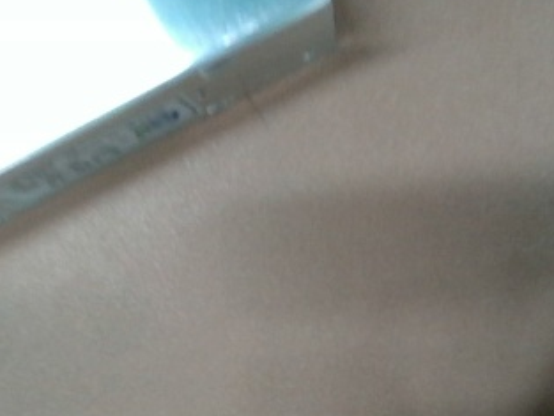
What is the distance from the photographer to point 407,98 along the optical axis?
6.55 inches

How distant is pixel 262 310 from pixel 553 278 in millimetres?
71

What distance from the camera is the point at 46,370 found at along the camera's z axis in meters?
0.175

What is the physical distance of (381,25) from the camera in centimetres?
16.7

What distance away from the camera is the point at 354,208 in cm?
16.7

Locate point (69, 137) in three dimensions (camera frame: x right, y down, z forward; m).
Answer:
(-0.040, -0.014, 0.137)

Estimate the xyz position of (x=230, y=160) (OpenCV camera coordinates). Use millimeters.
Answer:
(-11, -12, 171)

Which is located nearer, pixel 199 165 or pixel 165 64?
pixel 165 64

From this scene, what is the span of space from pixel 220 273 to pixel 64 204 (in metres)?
0.043

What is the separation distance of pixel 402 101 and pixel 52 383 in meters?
0.112

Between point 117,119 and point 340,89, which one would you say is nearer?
point 117,119

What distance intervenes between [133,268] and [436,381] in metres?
0.080

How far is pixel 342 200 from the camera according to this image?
6.60 inches

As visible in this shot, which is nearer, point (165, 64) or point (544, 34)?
point (165, 64)

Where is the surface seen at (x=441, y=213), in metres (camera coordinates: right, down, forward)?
(0.040, 0.001, 0.165)

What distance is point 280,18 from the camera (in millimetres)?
131

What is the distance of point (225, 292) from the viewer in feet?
0.559

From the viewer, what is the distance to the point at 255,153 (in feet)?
0.557

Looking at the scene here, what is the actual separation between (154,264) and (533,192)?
0.310 ft

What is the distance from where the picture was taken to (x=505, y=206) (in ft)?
0.536
